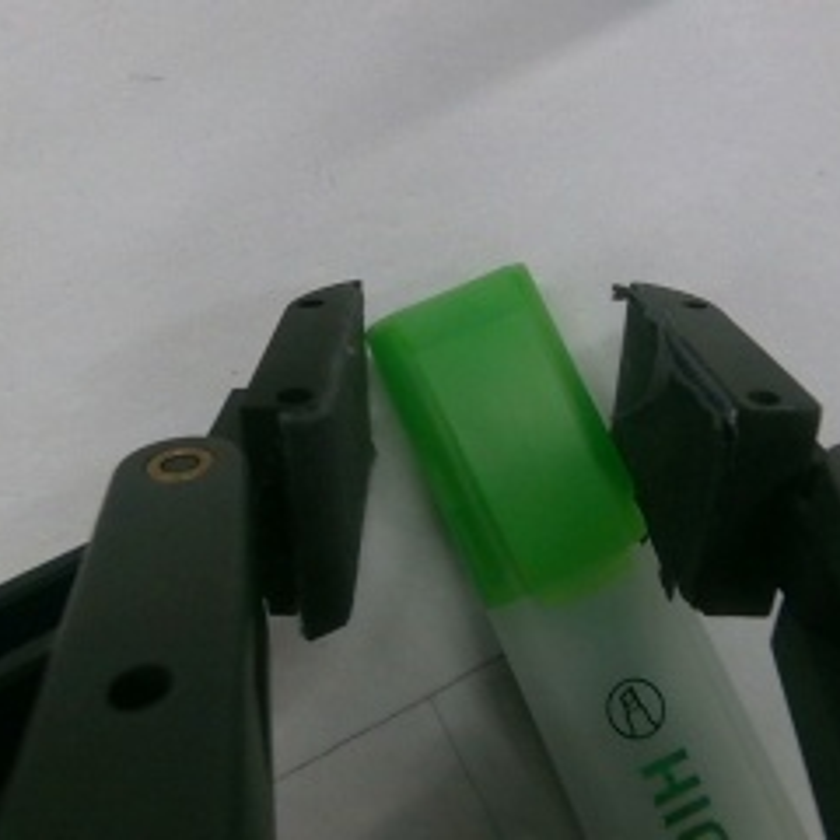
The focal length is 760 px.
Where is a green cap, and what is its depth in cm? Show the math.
Position in the image: (502, 428)
Opposite edges: (438, 300), (583, 591)
Span in the image = √((583 − 438)² + (591 − 300)²) = 325 px
Physical span ≈ 4.1 cm
Distance from the camera = focal length × physical span / span in the image = 760 × 4.1 / 325 = 9.6 cm
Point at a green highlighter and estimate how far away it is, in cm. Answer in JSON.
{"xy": [638, 712], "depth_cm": 9.1}
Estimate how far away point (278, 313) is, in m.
0.11
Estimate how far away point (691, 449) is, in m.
0.08
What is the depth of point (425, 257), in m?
0.11
